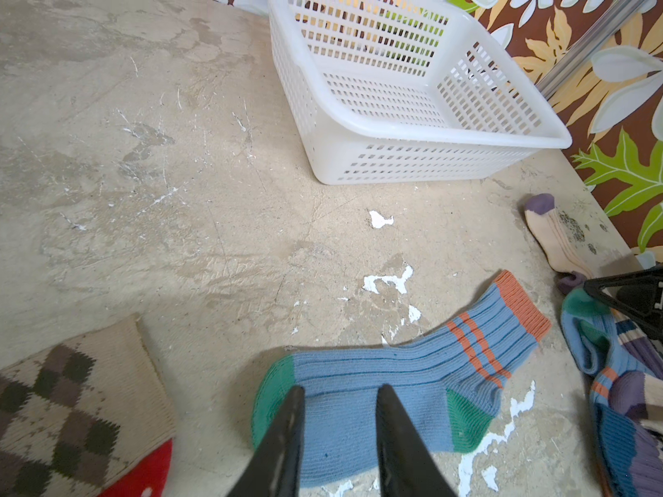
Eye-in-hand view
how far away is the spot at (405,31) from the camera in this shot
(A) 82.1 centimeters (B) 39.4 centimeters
B
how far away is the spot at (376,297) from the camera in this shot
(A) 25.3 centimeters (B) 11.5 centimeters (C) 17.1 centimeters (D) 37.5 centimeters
A
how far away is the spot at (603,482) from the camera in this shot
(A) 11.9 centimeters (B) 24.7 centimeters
B
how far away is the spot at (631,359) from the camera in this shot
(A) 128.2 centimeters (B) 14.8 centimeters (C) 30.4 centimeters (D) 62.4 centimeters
C
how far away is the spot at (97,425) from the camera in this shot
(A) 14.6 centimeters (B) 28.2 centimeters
A
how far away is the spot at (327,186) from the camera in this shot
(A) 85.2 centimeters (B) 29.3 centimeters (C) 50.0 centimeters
B
